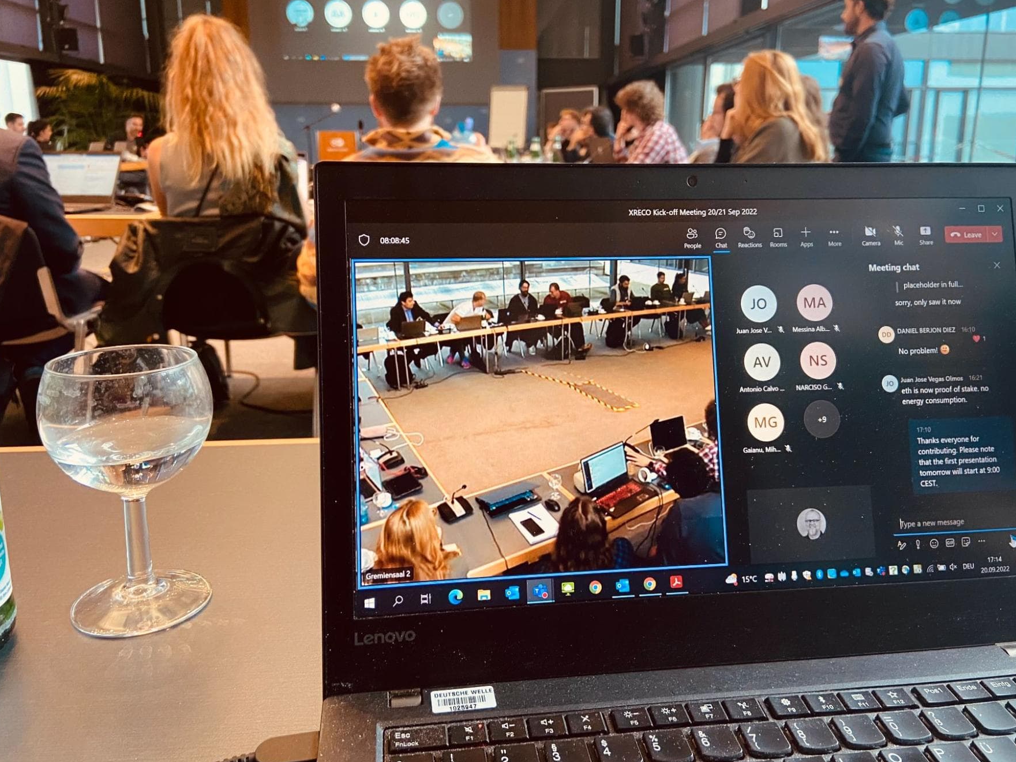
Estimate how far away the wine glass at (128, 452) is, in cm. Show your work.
Edge pixels: (125, 345), (125, 637)
Physical size: about 18.6 cm
Size in pixels = 637 - 345 = 292 px
Focal length: about 770 px
Depth = focal length * physical size / size in pixels = 770 * 18.6 / 292 = 49.0 cm
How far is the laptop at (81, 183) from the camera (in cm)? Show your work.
Edge pixels: (43, 159), (120, 159)
Physical size: about 27.9 cm
Size in pixels = 120 - 43 = 77 px
Depth = focal length * physical size / size in pixels = 770 * 27.9 / 77 = 279.0 cm
